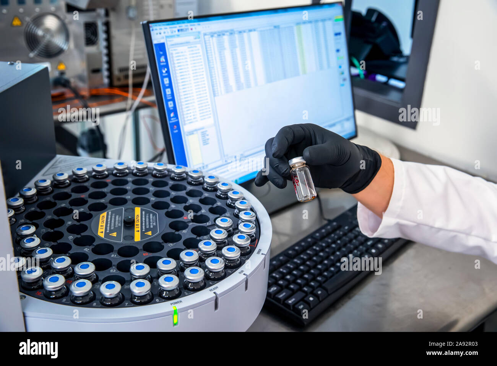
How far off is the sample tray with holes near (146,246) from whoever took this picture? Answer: 78.8 centimetres
